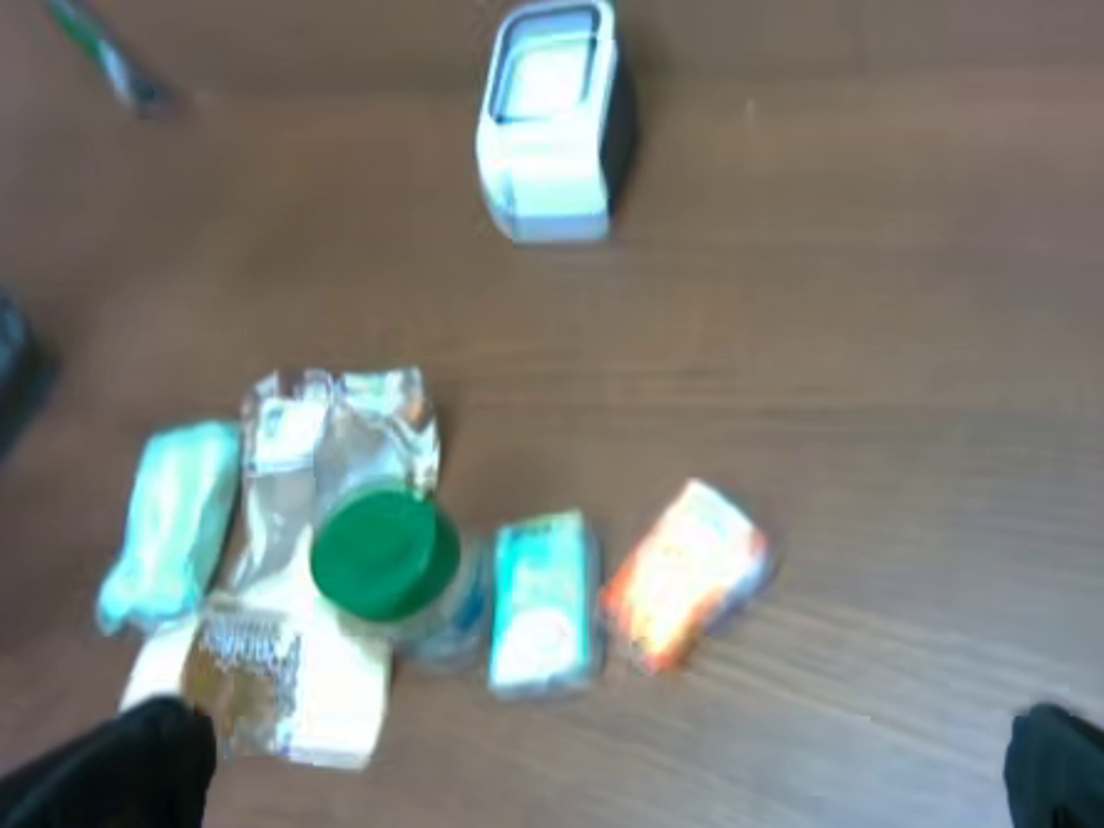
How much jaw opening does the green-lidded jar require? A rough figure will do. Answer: 55mm.
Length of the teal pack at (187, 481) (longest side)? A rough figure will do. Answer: 132mm.
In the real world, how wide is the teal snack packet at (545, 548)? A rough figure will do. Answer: 48mm.
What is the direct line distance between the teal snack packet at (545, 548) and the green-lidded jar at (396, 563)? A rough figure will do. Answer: 76mm.
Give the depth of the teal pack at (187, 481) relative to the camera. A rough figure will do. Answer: 506mm.
